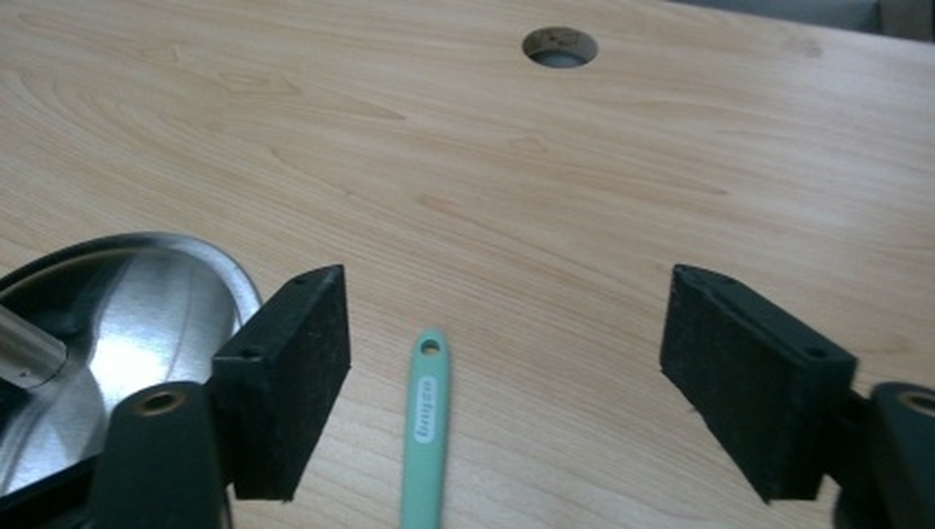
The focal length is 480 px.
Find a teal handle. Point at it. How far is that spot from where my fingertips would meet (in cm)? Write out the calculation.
Where the fingertips would meet: pixel (504, 292), depth ≈ 11.2 cm
Teal handle: pixel (431, 369), depth ≈ 17.9 cm
Forward = object depth − fingertip depth = 17.9 − 11.2 = 6.7 cm
Right of the fingertips ≈ -2.2 cm
Down from the fingertips ≈ 3.3 cm
Straight-line distance = √(forward² + right² + down²) = √(6.7² + (-2.2)² + 3.3²) = 7.8 cm
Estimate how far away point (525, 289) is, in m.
0.207
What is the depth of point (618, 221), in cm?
22.8
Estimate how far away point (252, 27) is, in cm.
34.3
